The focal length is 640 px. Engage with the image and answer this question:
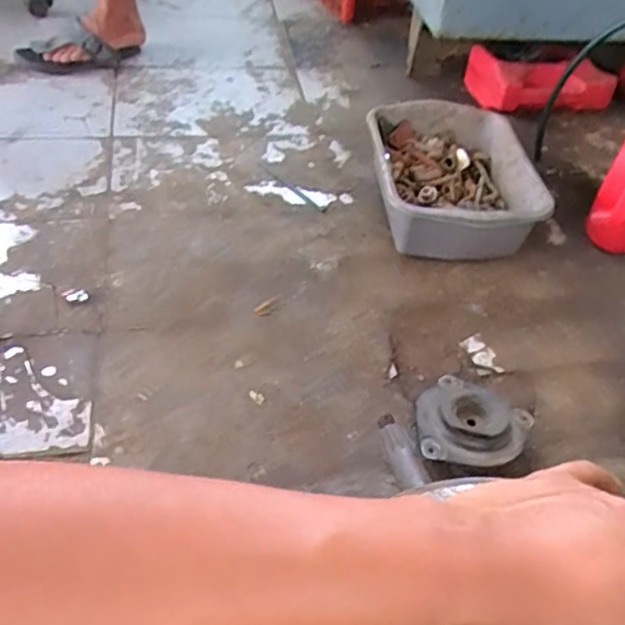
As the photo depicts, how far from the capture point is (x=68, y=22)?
3.914 feet

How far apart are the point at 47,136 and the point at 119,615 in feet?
3.516

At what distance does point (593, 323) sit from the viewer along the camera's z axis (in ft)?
3.078

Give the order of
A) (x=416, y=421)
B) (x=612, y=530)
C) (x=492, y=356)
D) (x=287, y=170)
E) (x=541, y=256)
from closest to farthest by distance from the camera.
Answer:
(x=612, y=530) → (x=416, y=421) → (x=492, y=356) → (x=541, y=256) → (x=287, y=170)

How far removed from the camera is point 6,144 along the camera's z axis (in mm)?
1068

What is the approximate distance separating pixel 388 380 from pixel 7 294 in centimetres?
54.1

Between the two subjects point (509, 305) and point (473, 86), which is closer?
point (509, 305)

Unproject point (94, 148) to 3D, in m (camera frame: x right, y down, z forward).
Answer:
(-0.383, -0.287, 1.119)

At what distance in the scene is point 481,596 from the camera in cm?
23.8

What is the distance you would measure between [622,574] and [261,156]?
0.996 m

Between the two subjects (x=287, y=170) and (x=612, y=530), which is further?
(x=287, y=170)

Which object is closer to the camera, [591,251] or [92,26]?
[591,251]

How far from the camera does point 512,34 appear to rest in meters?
1.129

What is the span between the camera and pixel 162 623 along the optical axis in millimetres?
203

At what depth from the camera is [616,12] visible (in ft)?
3.631

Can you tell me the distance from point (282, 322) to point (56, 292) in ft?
1.051

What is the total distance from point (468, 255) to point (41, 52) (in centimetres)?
84.3

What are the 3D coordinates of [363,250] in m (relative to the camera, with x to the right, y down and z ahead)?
(0.080, -0.099, 1.011)

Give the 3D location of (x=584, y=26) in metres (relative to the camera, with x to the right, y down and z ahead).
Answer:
(0.475, -0.500, 1.116)

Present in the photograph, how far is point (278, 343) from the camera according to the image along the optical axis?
0.875 metres

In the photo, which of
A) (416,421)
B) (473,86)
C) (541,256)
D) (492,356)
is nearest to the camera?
(416,421)

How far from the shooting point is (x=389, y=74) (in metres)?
1.310

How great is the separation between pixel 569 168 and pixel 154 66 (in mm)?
812
